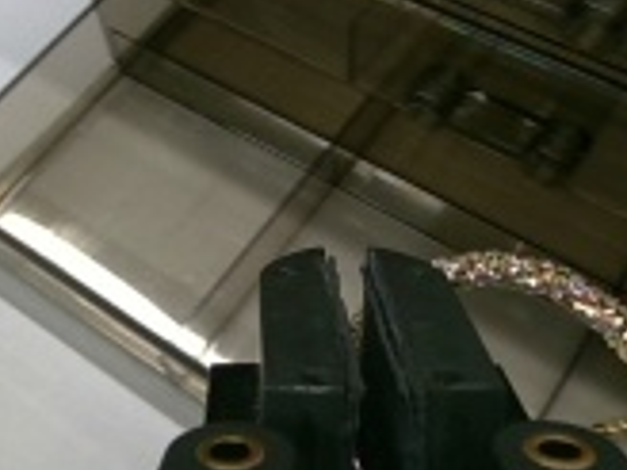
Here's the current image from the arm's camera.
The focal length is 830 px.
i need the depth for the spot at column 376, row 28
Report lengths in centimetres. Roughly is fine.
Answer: 17 cm
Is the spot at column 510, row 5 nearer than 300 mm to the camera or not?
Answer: yes
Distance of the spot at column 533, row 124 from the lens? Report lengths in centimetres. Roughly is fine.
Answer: 16 cm
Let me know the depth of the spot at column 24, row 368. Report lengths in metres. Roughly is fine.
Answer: 0.19 m
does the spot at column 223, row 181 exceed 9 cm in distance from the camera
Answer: yes
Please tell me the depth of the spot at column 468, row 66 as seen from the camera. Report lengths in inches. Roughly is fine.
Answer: 6 in
